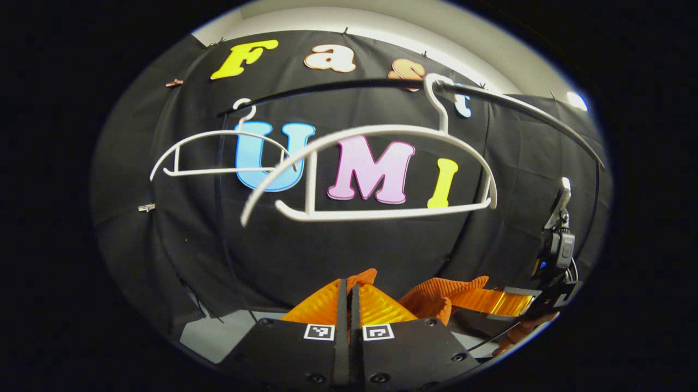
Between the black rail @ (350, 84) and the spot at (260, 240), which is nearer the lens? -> The black rail @ (350, 84)
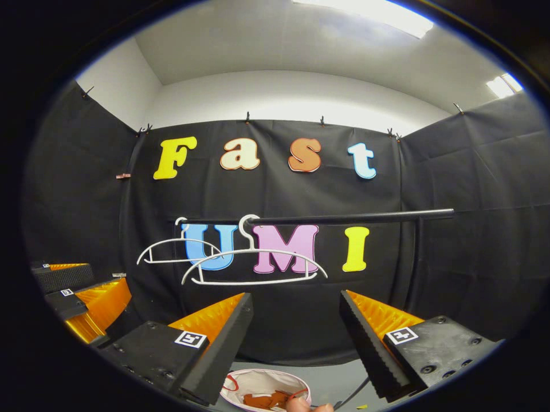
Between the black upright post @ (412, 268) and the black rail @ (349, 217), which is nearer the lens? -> The black upright post
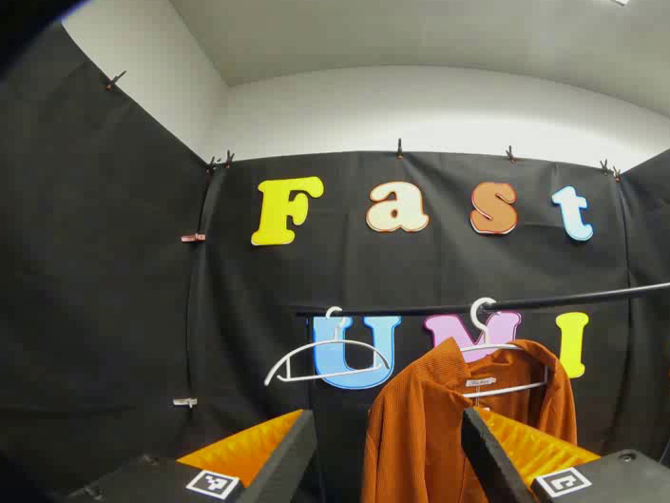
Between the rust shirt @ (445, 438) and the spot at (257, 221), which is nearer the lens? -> The rust shirt @ (445, 438)
